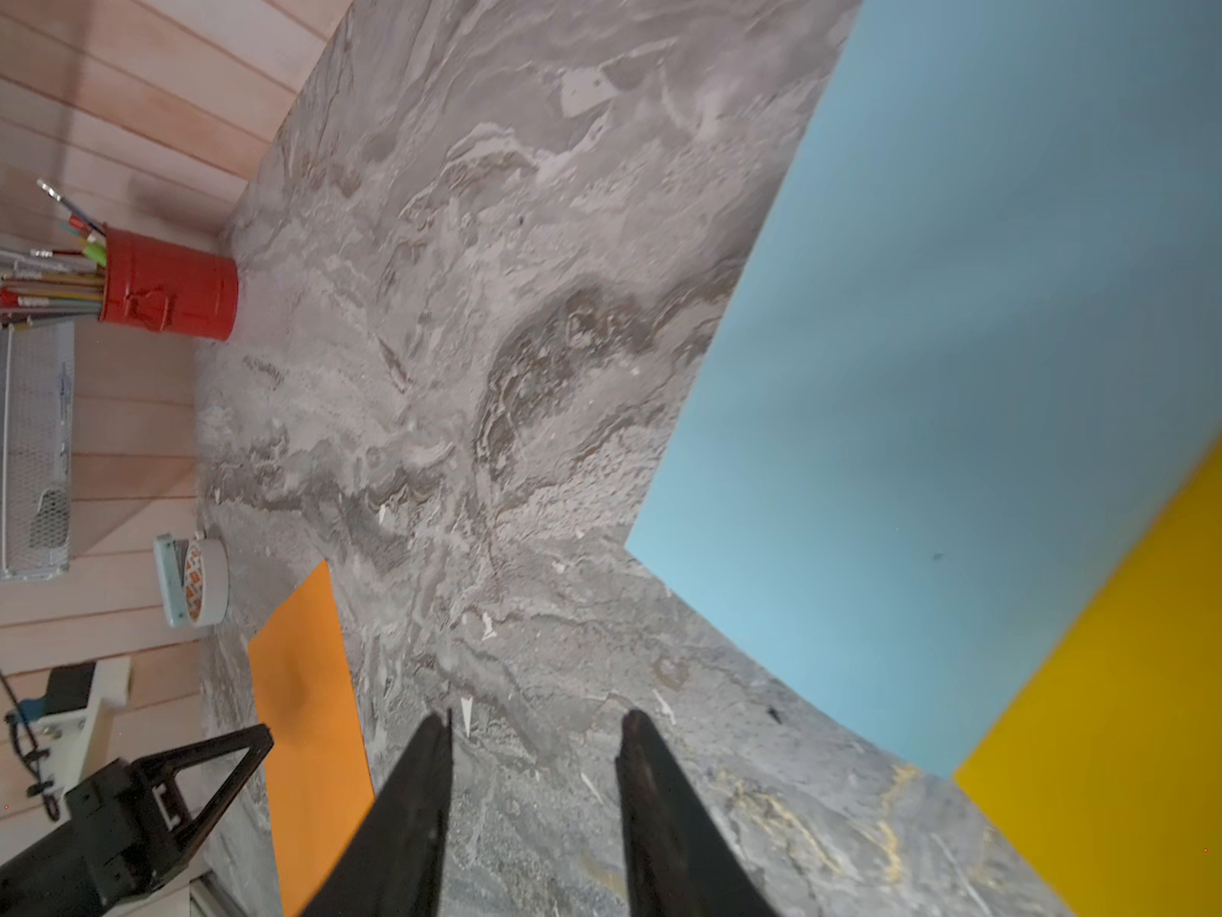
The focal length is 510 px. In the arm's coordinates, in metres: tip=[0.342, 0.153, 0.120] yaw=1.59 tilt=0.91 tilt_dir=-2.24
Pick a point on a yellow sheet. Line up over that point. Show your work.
Yellow sheet: pixel (1143, 714)
Spot straight below the gripper: (774, 630)
Gap right in the image ≈ 0.081 m
Gap up in the image ≈ -0.002 m
Image right, in the arm's axes = (cos(yaw), sin(yaw)) = (cos(1.59), sin(1.59)) = (-0.019, 1.000)
Image up, in the arm's axes = (-sin(yaw), cos(yaw)) = (-1.000, -0.019)
Move = gap right · image right + gap up · image up = 0.081 · (-0.019, 1.000) + (-0.002) · (-1.000, -0.019) = (0.000, 0.081) m
Target = tip + move = (0.342, 0.153) + (0.000, 0.081) = (0.342, 0.234) m
Distance to move = √(0.000² + 0.081²) = 0.081 m
Already lined up (within 0.02 m)? 0.081 ≥ 0.02, so no
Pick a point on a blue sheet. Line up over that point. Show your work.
Blue sheet: pixel (944, 358)
Spot straight below the gripper: (774, 630)
Gap right in the image ≈ 0.048 m
Gap up in the image ≈ 0.079 m
Image right, in the arm's axes = (cos(yaw), sin(yaw)) = (cos(1.59), sin(1.59)) = (-0.019, 1.000)
Image up, in the arm's axes = (-sin(yaw), cos(yaw)) = (-1.000, -0.019)
Move = gap right · image right + gap up · image up = 0.048 · (-0.019, 1.000) + 0.079 · (-1.000, -0.019) = (-0.080, 0.046) m
Target = tip + move = (0.342, 0.153) + (-0.080, 0.046) = (0.262, 0.199) m
Distance to move = √((-0.080)² + 0.046²) = 0.092 m
Already lined up (within 0.02 m)? 0.092 ≥ 0.02, so no
